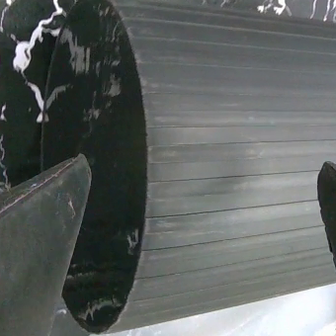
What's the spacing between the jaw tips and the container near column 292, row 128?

It's 0.070m.

